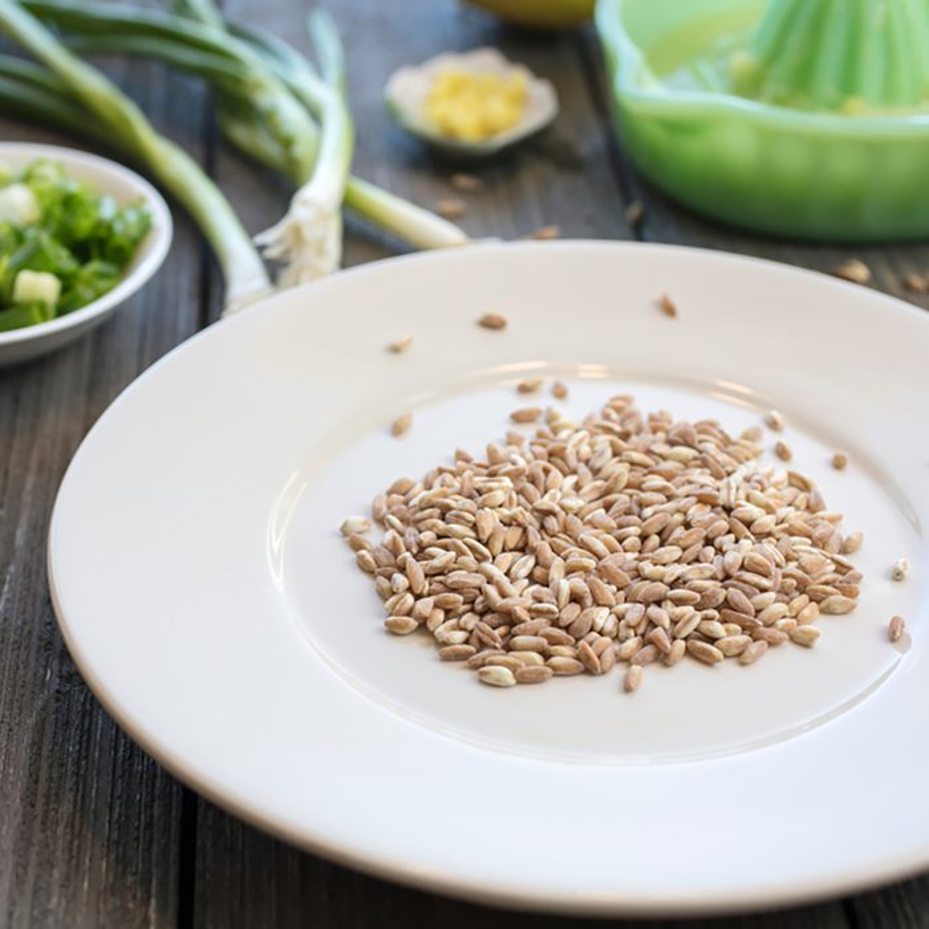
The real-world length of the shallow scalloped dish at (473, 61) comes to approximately 59 mm.
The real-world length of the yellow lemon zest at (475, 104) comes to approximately 33 mm.
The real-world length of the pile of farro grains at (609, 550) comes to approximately 124 mm.
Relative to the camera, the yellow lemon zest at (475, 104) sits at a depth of 688 mm.
